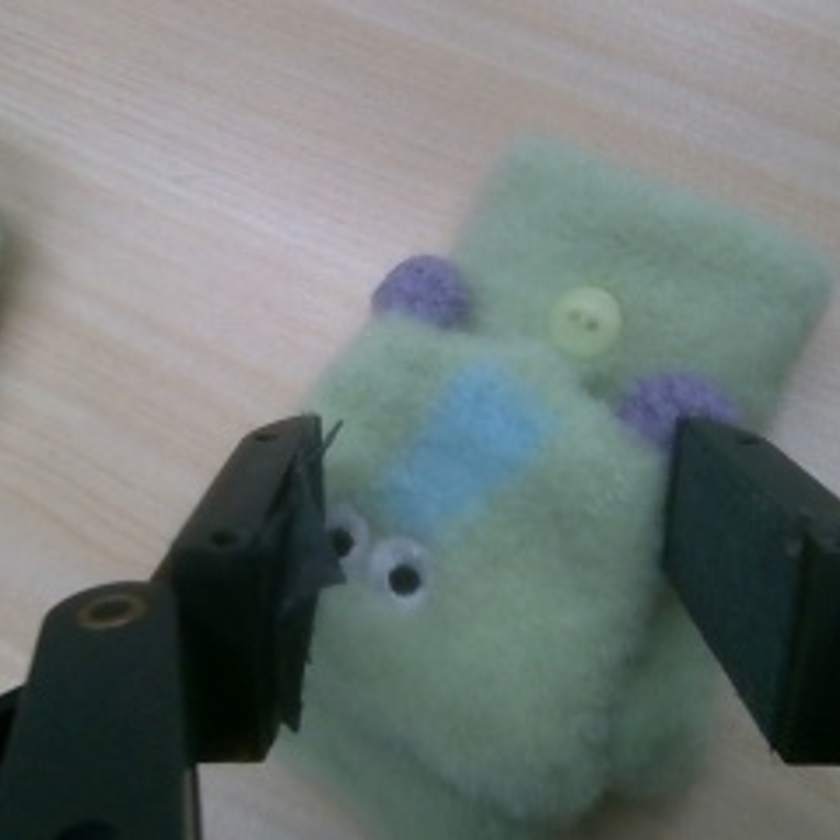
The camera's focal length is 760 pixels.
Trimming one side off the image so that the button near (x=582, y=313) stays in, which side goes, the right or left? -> left
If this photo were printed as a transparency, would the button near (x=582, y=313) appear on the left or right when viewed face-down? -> left
